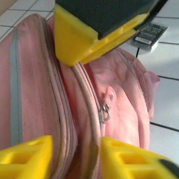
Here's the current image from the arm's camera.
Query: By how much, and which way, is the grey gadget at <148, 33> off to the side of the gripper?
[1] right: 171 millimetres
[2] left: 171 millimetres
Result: [1]
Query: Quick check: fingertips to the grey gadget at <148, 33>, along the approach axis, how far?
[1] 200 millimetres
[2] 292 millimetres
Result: [2]
